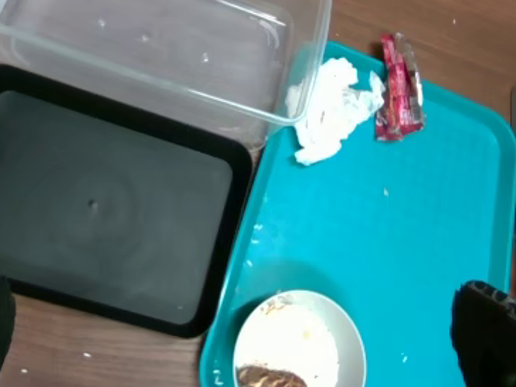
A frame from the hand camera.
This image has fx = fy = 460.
Q1. Left or right of the gripper: the black tray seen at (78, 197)?
A1. Left.

